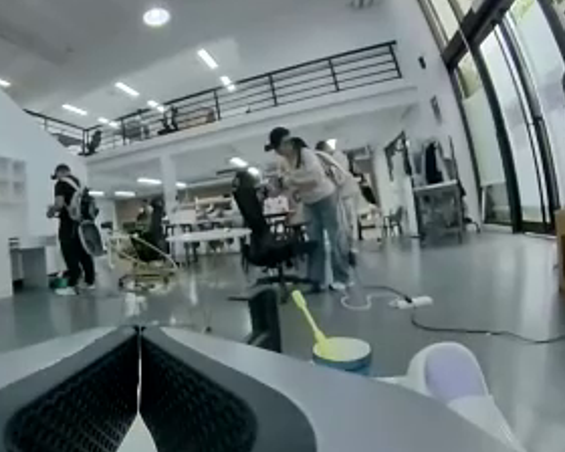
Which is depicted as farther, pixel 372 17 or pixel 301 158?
pixel 372 17

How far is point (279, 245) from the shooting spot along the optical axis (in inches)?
105.62

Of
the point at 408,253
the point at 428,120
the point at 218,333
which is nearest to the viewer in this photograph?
the point at 218,333

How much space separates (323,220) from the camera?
9.143 feet

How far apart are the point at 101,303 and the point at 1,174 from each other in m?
2.317

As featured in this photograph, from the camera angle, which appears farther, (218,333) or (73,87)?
(73,87)

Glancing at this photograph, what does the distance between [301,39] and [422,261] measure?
4.734 metres

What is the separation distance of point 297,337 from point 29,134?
15.068 feet

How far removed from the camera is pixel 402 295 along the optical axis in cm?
238.2

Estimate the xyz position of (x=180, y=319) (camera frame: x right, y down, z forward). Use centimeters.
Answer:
(-72.1, 73.0, 223.0)

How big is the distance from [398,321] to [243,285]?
1706mm

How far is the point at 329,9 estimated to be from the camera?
5.661 meters

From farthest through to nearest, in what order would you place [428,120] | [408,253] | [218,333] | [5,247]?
1. [428,120]
2. [408,253]
3. [5,247]
4. [218,333]

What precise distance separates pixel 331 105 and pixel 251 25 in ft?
7.985

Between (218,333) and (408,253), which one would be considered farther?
(408,253)

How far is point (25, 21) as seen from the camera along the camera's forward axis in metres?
3.855

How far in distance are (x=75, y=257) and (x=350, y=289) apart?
117.06 inches

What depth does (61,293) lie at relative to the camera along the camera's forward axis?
301.4cm

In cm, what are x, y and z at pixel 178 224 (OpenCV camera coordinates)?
(-163.8, 1.1, 479.5)

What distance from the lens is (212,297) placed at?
9.414ft

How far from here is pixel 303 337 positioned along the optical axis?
1870 mm

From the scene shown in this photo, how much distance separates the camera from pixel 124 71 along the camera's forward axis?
559.9 centimetres

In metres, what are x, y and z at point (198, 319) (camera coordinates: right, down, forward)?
(-0.583, 0.716, 2.246)
